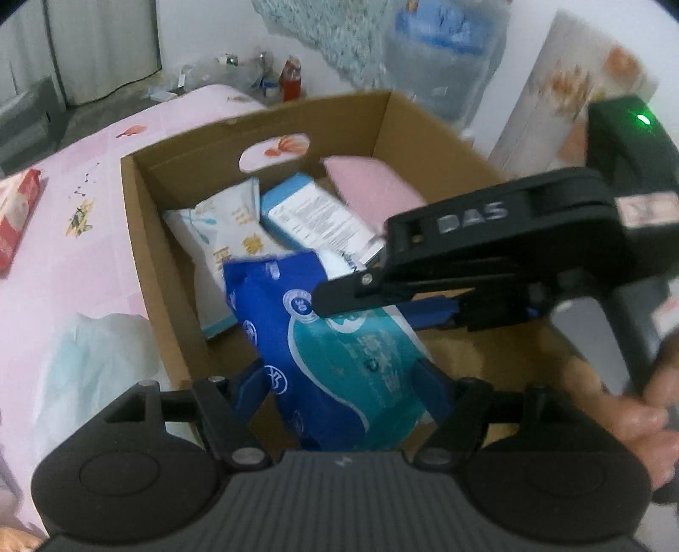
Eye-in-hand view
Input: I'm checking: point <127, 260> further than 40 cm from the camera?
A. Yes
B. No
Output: B. No
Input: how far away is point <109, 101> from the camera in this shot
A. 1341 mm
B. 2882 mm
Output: A. 1341 mm
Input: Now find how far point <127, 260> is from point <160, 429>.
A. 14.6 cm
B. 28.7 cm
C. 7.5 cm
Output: B. 28.7 cm
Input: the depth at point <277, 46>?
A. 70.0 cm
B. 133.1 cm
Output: B. 133.1 cm
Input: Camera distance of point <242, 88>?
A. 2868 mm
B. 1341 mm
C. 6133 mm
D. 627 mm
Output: B. 1341 mm
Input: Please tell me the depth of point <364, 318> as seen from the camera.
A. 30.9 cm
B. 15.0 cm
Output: B. 15.0 cm
